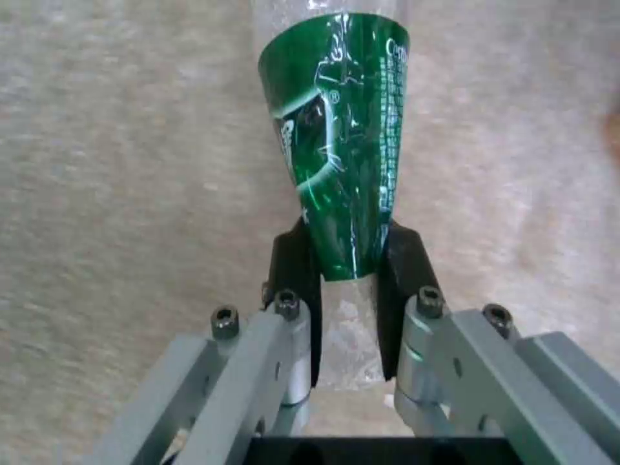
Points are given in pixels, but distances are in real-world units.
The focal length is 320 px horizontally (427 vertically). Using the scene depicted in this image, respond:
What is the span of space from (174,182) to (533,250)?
32.2cm

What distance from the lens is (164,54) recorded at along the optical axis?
14.3 centimetres

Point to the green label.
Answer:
(338,149)

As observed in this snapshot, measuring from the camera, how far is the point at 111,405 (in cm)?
14.5

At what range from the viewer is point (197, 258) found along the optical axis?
157 millimetres

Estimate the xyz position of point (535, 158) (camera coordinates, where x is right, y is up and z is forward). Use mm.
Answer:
(210, 53, 290)

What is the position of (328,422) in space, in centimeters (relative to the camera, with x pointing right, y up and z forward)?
(1.2, -9.3, 20.5)

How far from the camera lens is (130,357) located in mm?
147

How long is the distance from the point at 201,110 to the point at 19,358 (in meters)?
0.109

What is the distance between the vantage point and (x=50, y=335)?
0.432 feet

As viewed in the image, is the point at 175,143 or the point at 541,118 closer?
the point at 175,143

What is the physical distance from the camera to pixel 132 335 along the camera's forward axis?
146 millimetres

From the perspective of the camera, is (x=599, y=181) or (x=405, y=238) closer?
(x=405, y=238)

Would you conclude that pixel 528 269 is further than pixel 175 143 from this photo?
Yes

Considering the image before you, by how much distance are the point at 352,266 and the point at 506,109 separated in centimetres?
23.5

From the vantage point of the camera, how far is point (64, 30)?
0.413 feet

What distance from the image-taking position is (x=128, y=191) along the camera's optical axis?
14.1cm

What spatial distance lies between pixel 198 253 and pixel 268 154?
0.177 ft
